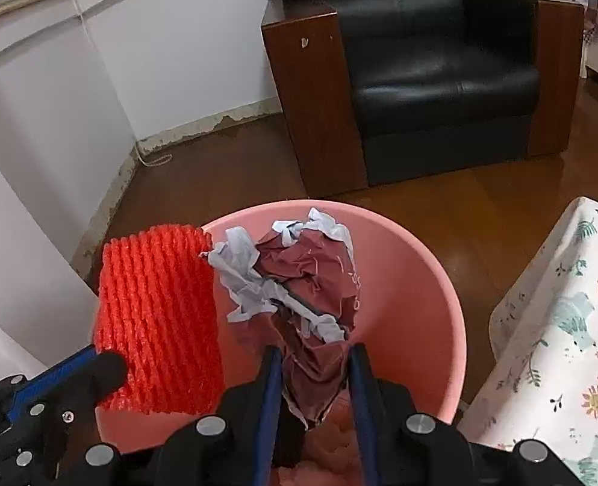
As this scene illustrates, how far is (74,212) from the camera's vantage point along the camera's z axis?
117.0 cm

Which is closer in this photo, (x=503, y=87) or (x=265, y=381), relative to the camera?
(x=265, y=381)

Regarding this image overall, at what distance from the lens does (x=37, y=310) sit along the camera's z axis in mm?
681

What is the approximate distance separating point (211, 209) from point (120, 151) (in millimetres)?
664

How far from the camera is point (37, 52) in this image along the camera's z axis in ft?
3.12

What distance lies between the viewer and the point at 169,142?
1.71 m

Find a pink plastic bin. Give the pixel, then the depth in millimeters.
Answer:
[416, 300], 222 millimeters

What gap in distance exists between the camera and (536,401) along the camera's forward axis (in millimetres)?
155

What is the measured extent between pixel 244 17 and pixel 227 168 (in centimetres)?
66.5

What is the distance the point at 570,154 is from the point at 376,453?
1.38 meters

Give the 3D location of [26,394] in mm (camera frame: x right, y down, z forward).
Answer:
(-115, 61, 115)

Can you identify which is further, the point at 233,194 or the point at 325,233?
the point at 233,194

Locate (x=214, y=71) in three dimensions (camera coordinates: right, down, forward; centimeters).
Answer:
(-38.4, -76.7, 150.1)

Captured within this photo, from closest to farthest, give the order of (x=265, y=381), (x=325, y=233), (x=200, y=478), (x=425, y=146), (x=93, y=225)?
(x=200, y=478), (x=265, y=381), (x=325, y=233), (x=425, y=146), (x=93, y=225)

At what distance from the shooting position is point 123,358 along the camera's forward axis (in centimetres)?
14.6

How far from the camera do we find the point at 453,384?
0.15 meters

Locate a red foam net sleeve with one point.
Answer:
(160, 324)

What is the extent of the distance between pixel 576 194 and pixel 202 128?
1.57 m

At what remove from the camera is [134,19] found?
1.27 m
